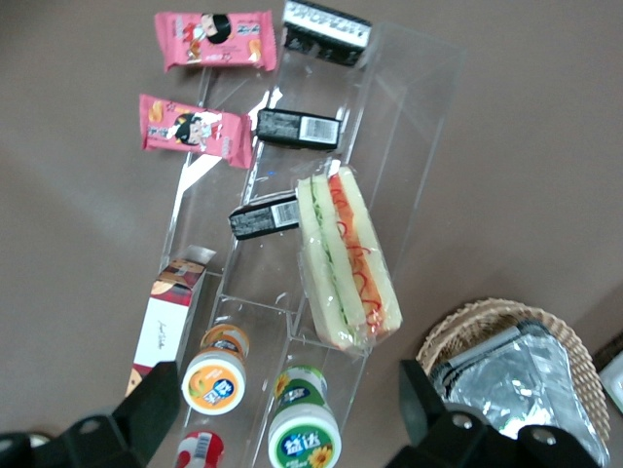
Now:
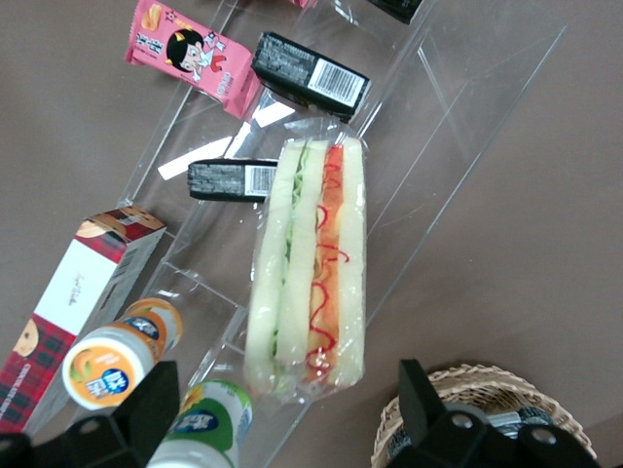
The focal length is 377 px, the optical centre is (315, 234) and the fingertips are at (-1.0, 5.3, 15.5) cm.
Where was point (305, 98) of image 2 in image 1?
[298, 146]
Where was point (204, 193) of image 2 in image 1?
[246, 235]
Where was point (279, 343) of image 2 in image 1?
[347, 315]
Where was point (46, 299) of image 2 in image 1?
[140, 350]
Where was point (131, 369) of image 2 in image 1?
[233, 375]
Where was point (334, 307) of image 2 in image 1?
[372, 284]
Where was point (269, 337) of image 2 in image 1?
[339, 314]
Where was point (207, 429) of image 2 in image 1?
[305, 395]
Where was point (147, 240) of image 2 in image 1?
[199, 282]
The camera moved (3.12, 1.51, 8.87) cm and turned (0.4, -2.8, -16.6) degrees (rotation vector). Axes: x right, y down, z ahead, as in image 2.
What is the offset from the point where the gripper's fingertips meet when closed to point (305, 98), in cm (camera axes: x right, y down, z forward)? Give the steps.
Match in image 1: (298, 146)
Lens distortion: small
With the camera's turn undone = (298, 146) rotated by (-0.4, 2.8, 16.6) degrees = (342, 150)
Disparity in y = 150 - 98 = 52 px
Pixels from centre = 150 - 234 = -84 px
Depth = (focal length · move down - pixels from centre · move ahead) / disparity = (377 · 1.51 - (-84) · 8.87) / 52 = (569.27 - (-745.08)) / 52 = 1314.35 / 52 = 25.3 cm
Right of the camera = (x - centre x) · depth / focal length = (305 - 315) · 25.3 / 377 = -0.7 cm
Down from the camera = (y - centre y) · depth / focal length = (98 - 234) · 25.3 / 377 = -9.1 cm
Offset = (right, down, depth) - fingertips = (-0.7, -9.1, 25.3) - (-1.0, 5.3, 15.5) = (0.3, -14.4, 9.8) cm
Between the fingers? no
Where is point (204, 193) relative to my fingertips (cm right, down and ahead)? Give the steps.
Match in image 1: (246, 235)
Lens distortion: small
With the camera's turn undone = (246, 235) rotated by (-0.4, 2.8, 16.6) degrees = (267, 221)
Disparity in x = 267 - 204 = 63 px
Pixels from centre = 267 - 315 = -48 px
Depth = (focal length · move right - pixels from centre · move ahead) / disparity = (377 · 3.12 - (-48) · 8.87) / 63 = (1176.24 - (-425.76)) / 63 = 1602 / 63 = 25.4 cm
Right of the camera = (x - centre x) · depth / focal length = (204 - 315) · 25.4 / 377 = -7.5 cm
Down from the camera = (y - centre y) · depth / focal length = (193 - 234) · 25.4 / 377 = -2.8 cm
Offset = (right, down, depth) - fingertips = (-7.5, -2.8, 25.4) - (-1.0, 5.3, 15.5) = (-6.5, -8.1, 9.9) cm
Between the fingers? no
